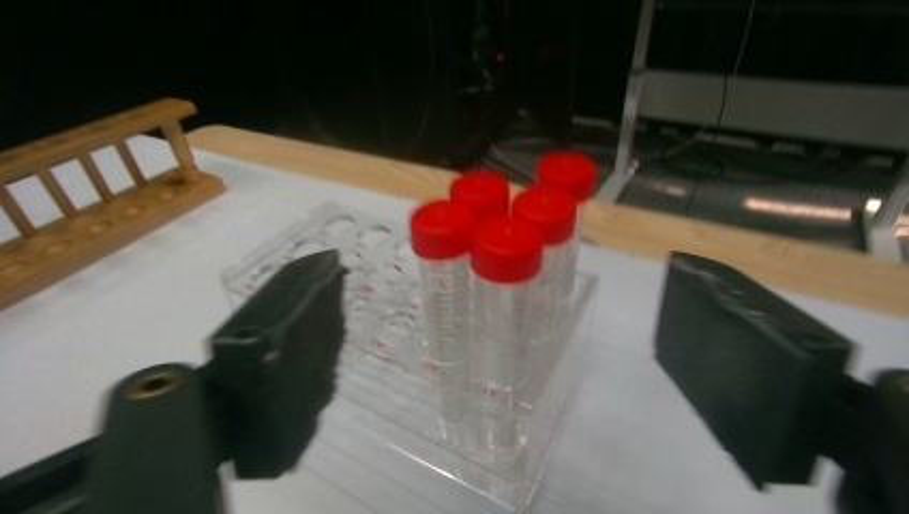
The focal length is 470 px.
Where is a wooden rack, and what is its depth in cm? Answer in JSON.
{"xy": [54, 249], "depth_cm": 34.9}
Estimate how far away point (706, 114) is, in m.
1.45
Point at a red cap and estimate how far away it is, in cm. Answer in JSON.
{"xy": [442, 219], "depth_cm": 14.1}
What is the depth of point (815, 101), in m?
1.28
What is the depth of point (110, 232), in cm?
36.5
